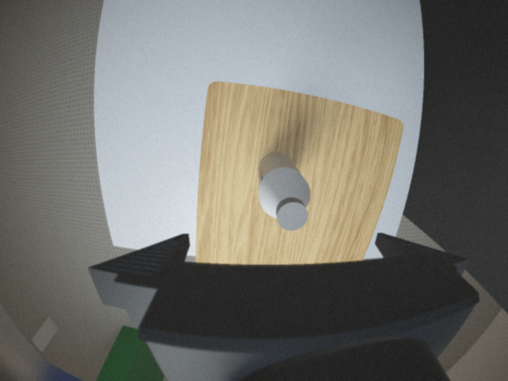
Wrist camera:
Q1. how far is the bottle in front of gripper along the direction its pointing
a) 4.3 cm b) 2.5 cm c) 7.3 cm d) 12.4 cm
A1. d)

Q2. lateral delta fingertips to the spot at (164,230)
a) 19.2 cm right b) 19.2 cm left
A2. b)

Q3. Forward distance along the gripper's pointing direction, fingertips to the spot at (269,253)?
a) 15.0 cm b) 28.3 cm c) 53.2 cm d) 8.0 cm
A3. b)

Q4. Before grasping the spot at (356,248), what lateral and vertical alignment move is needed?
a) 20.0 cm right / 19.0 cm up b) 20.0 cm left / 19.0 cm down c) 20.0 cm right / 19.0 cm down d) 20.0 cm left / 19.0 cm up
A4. c)

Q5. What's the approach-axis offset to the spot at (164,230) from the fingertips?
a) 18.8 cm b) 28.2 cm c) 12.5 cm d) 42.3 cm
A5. b)

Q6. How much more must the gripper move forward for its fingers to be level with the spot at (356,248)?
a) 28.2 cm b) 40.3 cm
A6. a)

